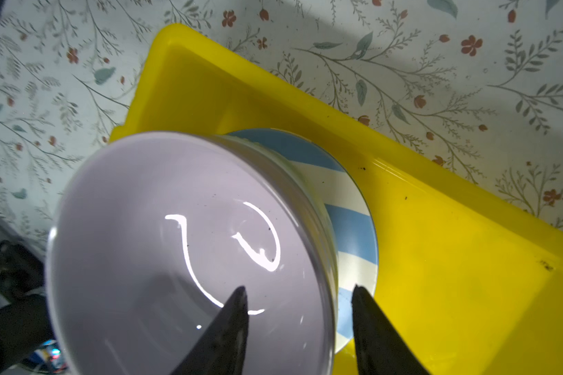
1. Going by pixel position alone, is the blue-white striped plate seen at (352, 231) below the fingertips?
No.
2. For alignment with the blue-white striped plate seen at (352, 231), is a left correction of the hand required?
No.
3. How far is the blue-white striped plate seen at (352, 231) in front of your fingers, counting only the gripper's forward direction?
8.5 cm.
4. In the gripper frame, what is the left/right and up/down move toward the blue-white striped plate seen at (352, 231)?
Right by 4.3 cm, then down by 4.0 cm.
